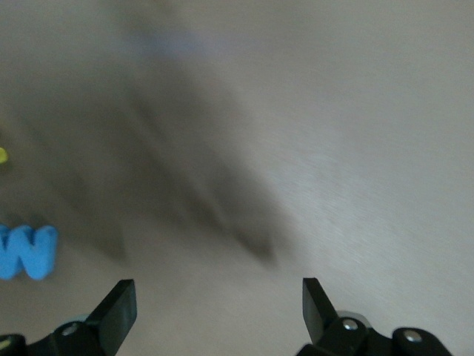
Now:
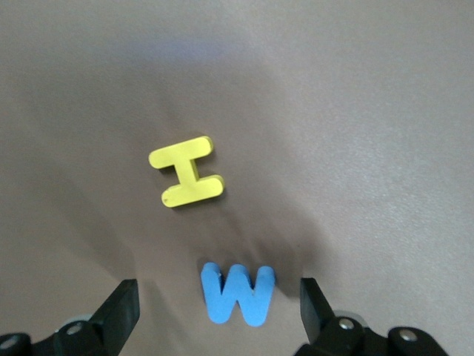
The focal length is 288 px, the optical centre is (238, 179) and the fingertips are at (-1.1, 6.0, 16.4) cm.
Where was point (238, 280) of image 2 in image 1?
[20, 238]
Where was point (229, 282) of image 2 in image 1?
[12, 241]
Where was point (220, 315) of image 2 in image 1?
[5, 271]
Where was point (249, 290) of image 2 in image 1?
[29, 246]
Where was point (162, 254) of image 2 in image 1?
out of view
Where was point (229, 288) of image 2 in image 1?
[12, 247]
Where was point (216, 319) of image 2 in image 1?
[2, 275]
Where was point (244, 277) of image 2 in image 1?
[24, 235]
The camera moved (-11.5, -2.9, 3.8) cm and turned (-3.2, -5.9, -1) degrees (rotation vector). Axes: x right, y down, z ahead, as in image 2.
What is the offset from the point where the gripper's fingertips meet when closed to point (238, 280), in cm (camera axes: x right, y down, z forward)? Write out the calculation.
Match in image 1: (20, 238)
Lens distortion: small
Corrected for the turn = (20, 238) rotated by (3.2, 5.9, 1) degrees = (64, 215)
Parallax in x = 64 - 238 = -174 px
Pixels from centre = 64 - 238 = -174 px
Depth = (focal length * move right - pixels from centre * move ahead) / parallax = (288 * (-11.5) - (-174) * 3.8) / (-174) = (-3312 - (-661.2)) / (-174) = -2650.8 / (-174) = 15.2 cm
Right of the camera = (x - centre x) * depth / focal length = (238 - 238) * 15.2 / 288 = 0.0 cm
Down from the camera = (y - centre y) * depth / focal length = (280 - 179) * 15.2 / 288 = 5.3 cm
From the fingertips = (right, down, depth) - fingertips = (0.0, 5.3, 15.2) - (-1.1, 6.0, 16.4) = (1.1, -0.7, -1.2) cm
Would the fingertips close on that exact spot? yes
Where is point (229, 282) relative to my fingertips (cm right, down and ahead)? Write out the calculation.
Match in image 1: (12, 241)
Lens distortion: small
Corrected for the turn = (12, 241) rotated by (3.2, 5.9, 1) degrees = (58, 217)
Parallax in x = 58 - 229 = -171 px
Pixels from centre = 58 - 238 = -180 px
Depth = (focal length * move right - pixels from centre * move ahead) / parallax = (288 * (-11.5) - (-180) * 3.8) / (-171) = (-3312 - (-684)) / (-171) = -2628 / (-171) = 15.4 cm
Right of the camera = (x - centre x) * depth / focal length = (229 - 238) * 15.4 / 288 = -0.5 cm
Down from the camera = (y - centre y) * depth / focal length = (282 - 179) * 15.4 / 288 = 5.5 cm
From the fingertips = (right, down, depth) - fingertips = (-0.5, 5.5, 15.4) - (-1.1, 6.0, 16.4) = (0.6, -0.5, -1.0) cm
Would the fingertips close on that exact spot? yes
